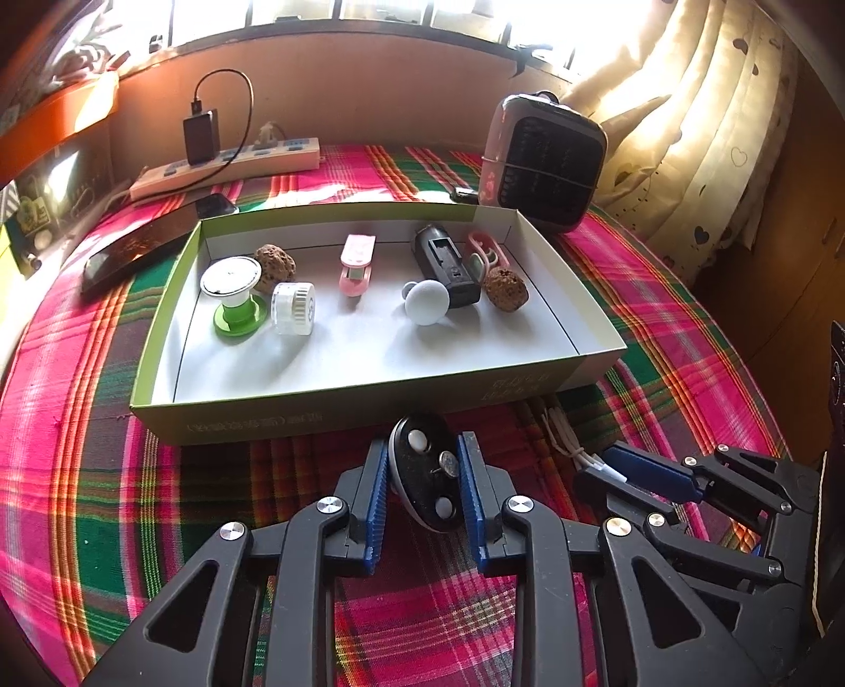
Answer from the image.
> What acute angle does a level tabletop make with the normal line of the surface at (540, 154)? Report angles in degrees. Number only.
7
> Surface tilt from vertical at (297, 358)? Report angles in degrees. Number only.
89
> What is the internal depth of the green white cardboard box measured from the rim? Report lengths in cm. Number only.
3.5
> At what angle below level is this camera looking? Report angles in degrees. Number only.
48
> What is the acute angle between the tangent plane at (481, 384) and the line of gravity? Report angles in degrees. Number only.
1
